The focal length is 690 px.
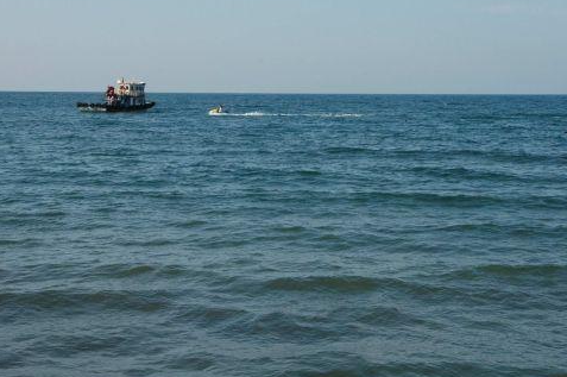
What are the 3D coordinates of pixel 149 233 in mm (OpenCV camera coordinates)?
(-3592, 1204, 18682)

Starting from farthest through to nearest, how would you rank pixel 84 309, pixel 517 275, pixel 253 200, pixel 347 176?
pixel 347 176, pixel 253 200, pixel 517 275, pixel 84 309

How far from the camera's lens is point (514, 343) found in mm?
10698

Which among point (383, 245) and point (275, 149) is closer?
point (383, 245)

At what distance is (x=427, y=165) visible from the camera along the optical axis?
36.7m

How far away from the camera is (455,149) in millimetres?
47202

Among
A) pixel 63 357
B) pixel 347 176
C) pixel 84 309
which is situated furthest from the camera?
pixel 347 176

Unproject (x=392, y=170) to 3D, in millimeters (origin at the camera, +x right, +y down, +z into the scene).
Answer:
(5523, -901, 34707)

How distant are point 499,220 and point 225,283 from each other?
35.1ft

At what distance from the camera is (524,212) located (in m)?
22.6

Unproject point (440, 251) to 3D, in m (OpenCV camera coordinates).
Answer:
(3.83, 1.54, 16.80)

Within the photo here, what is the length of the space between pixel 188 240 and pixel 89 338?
7008 millimetres

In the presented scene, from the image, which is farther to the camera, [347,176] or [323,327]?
[347,176]

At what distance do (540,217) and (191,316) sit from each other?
45.8ft

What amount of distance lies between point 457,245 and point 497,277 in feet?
10.1

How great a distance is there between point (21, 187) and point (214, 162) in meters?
12.5

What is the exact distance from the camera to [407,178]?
1233 inches

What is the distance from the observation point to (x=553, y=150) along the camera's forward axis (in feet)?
151

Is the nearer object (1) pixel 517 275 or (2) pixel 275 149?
(1) pixel 517 275

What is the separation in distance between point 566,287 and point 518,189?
14890mm

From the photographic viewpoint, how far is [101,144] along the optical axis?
50142 millimetres

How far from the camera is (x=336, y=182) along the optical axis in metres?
29.9

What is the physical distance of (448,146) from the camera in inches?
1936
